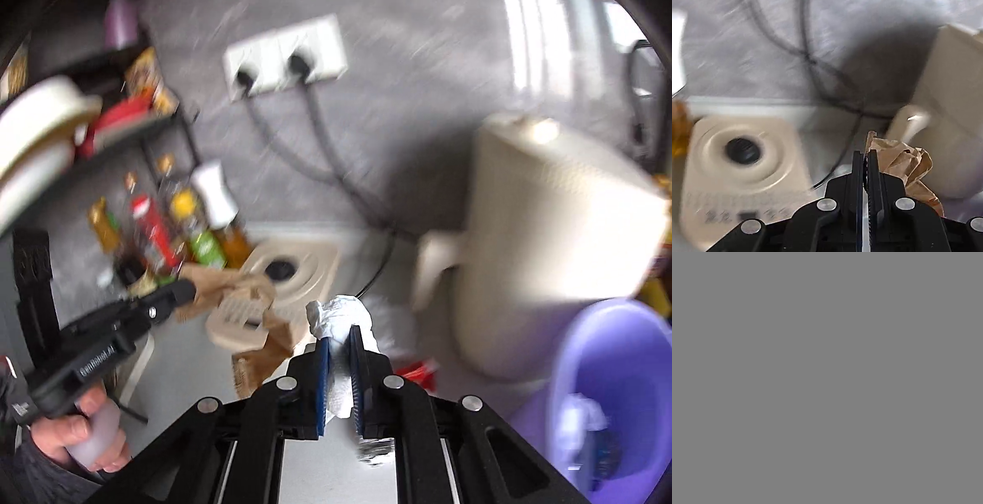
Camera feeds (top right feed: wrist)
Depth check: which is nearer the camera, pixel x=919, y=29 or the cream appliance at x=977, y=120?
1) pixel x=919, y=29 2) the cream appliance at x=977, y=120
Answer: 2
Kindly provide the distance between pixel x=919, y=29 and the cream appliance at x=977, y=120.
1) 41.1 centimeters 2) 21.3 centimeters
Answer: 2
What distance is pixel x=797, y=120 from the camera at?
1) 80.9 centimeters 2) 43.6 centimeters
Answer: 2
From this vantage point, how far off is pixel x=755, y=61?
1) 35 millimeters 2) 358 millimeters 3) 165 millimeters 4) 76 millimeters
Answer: 2
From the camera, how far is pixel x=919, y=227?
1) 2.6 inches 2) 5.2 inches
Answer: 1
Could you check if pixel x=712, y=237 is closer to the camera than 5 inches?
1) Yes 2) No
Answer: 2
